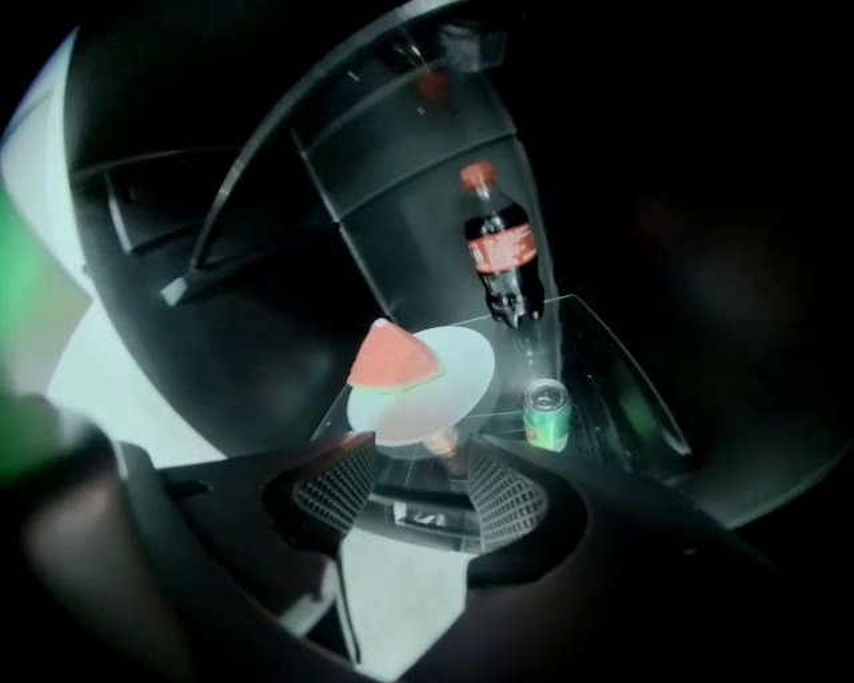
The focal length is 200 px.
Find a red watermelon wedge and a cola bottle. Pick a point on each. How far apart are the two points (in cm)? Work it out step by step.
Red watermelon wedge: pixel (394, 359), depth ≈ 17.9 cm
Cola bottle: pixel (501, 255), depth ≈ 16.2 cm
Offset in the image plane ≈ 13.1 cm
Depth offset = 17.9 - 16.2 = 1.7 cm
Total distance = sqrt(offset in the image plane^2 + depth offset^2) = sqrt(13.1^2 + 1.7^2) = 13.2 cm
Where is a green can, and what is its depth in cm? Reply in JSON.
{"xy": [546, 415], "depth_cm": 21.6}
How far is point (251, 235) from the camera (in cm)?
16.5
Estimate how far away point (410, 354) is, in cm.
18.0
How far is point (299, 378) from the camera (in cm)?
20.1
